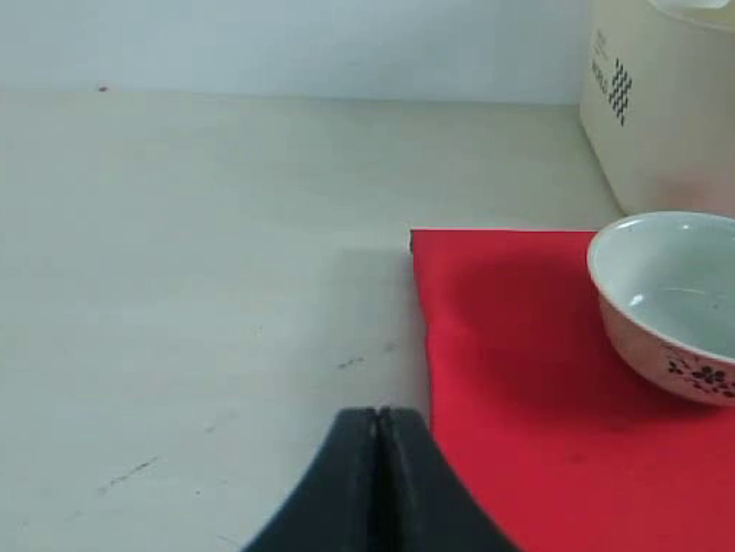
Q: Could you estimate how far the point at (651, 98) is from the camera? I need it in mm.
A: Estimated at 458 millimeters.
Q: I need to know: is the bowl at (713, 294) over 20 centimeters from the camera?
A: Yes
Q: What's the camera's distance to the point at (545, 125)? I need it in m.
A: 0.635 meters or so.
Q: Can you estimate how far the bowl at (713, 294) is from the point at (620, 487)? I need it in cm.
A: That's roughly 14.0 centimeters.
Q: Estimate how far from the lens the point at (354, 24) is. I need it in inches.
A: Close to 24.8 inches.
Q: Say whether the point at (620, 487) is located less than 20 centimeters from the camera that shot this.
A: No
